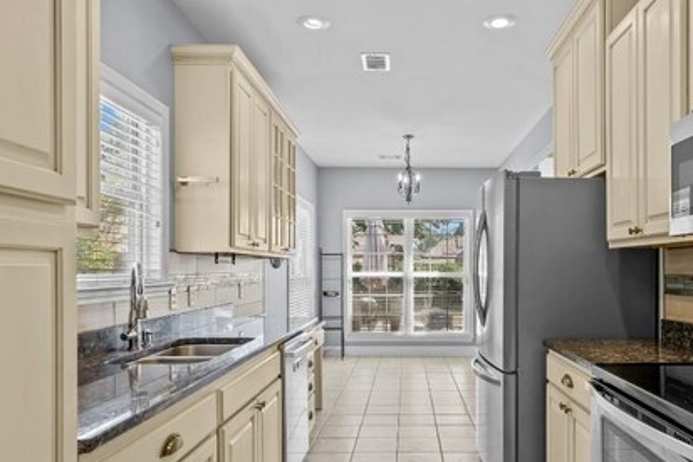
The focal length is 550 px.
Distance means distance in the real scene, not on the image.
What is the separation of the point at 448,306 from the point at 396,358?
1091mm

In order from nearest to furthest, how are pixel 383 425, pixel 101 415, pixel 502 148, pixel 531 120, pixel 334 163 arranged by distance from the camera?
pixel 101 415 → pixel 383 425 → pixel 531 120 → pixel 502 148 → pixel 334 163

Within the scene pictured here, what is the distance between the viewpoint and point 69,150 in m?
1.18

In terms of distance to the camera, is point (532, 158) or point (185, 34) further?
point (532, 158)

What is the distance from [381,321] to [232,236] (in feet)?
16.4

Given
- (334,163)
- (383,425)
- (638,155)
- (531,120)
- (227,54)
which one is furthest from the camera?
(334,163)

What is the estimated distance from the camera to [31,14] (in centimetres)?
109

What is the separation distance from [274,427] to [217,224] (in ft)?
4.02

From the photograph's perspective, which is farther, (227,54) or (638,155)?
(227,54)

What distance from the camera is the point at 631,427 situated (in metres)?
1.49

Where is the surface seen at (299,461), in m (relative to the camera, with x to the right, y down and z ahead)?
(-0.28, 1.41, 3.33)

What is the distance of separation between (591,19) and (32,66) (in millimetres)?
2567

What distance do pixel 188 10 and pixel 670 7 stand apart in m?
2.58

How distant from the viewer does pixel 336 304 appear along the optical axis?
8097mm

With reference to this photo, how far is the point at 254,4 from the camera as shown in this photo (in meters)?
3.32

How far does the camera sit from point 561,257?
2.73 m

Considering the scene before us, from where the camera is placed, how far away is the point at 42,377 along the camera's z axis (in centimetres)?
106

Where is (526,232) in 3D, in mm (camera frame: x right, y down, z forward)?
(919, 10, 2746)

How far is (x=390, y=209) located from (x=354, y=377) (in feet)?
9.06

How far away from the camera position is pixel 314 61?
13.7 feet

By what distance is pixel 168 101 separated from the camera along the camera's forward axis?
11.0 ft

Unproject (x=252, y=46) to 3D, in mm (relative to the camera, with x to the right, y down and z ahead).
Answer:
(-608, -1221, 3932)

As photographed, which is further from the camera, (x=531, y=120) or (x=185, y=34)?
(x=531, y=120)
